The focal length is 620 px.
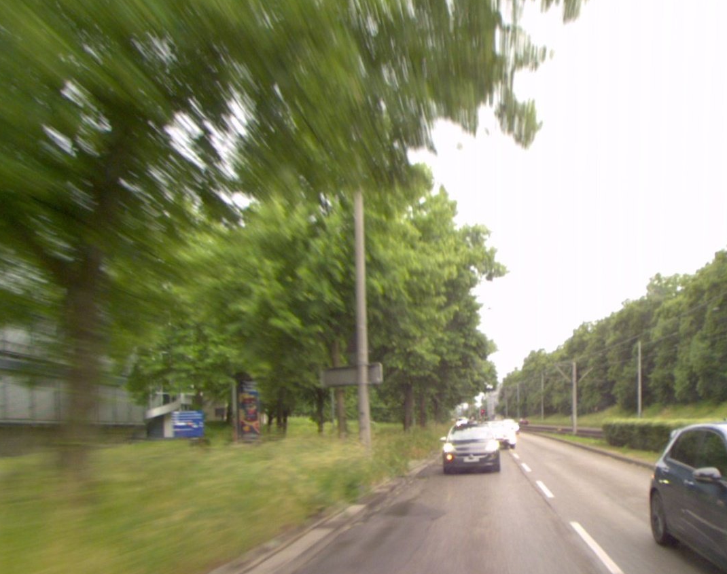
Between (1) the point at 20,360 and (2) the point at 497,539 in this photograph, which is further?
(1) the point at 20,360

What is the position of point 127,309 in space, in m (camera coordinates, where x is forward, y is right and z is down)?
(8.63, -2.86, 0.36)

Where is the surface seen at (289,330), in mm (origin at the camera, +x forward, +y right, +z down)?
(15035, -1604, 1058)

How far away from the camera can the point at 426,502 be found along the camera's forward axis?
12.2 metres

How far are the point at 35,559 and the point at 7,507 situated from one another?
1628mm

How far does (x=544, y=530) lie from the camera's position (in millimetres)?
7766

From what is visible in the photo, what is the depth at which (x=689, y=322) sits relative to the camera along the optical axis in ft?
209

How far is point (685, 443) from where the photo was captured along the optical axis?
6.03 m

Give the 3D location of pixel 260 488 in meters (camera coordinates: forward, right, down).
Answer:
(7.78, -1.26, 2.51)

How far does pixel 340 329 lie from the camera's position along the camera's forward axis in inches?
692

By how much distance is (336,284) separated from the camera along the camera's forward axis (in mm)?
17109

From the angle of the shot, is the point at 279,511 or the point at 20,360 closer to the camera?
the point at 279,511

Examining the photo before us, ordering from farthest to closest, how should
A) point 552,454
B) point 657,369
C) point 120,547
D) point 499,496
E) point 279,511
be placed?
point 657,369
point 552,454
point 499,496
point 279,511
point 120,547

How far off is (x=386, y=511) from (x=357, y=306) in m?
5.91

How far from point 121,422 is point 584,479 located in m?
44.3

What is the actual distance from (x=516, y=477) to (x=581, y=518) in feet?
20.0

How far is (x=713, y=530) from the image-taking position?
4.68 meters

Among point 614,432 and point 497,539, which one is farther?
point 614,432

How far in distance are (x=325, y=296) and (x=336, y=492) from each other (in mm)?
7385

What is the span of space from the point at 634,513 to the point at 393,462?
926 cm

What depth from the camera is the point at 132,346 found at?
25.5 ft

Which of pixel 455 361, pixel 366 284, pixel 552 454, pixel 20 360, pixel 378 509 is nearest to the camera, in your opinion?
pixel 20 360

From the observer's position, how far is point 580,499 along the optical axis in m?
10.3
